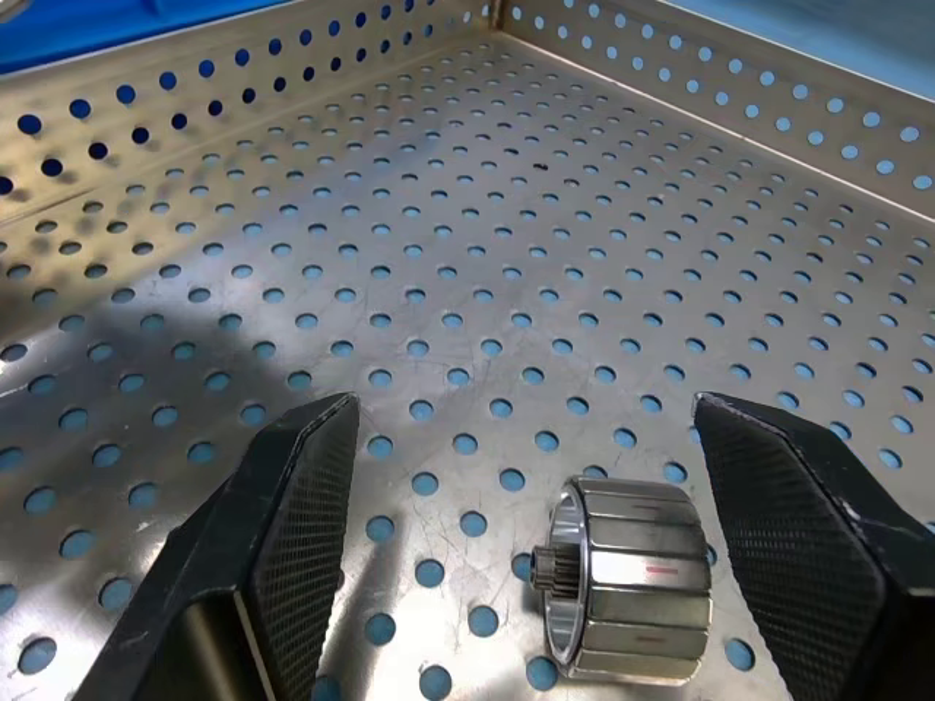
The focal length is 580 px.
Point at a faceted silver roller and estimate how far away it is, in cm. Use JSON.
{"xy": [621, 573], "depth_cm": 9.9}
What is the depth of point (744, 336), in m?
0.184
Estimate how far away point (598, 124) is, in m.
0.266
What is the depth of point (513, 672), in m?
0.115
